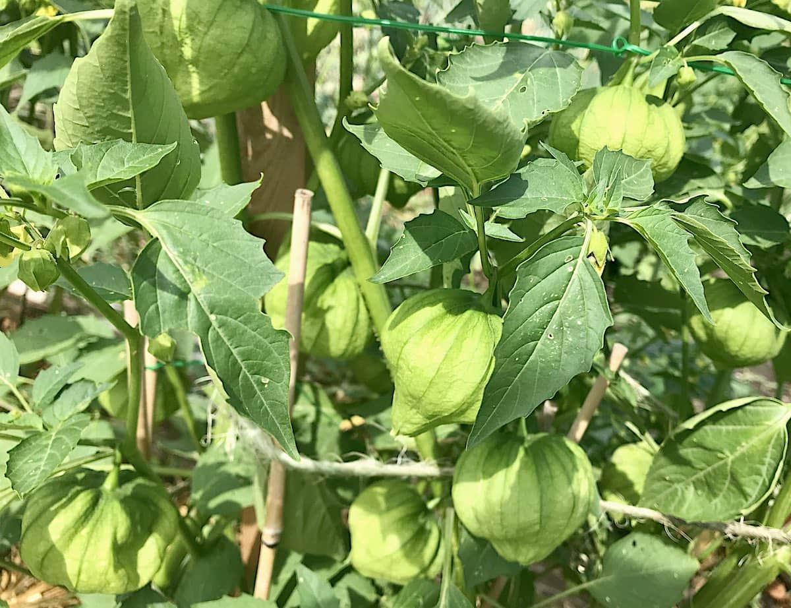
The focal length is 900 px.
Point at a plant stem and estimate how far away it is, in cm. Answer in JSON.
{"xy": [333, 182], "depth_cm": 45.0}
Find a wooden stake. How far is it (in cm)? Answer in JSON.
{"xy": [292, 328], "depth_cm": 44.7}
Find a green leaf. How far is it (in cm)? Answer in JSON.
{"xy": [217, 304], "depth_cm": 32.8}
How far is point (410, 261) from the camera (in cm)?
36.4
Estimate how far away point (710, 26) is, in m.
0.43
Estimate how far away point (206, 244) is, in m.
0.33
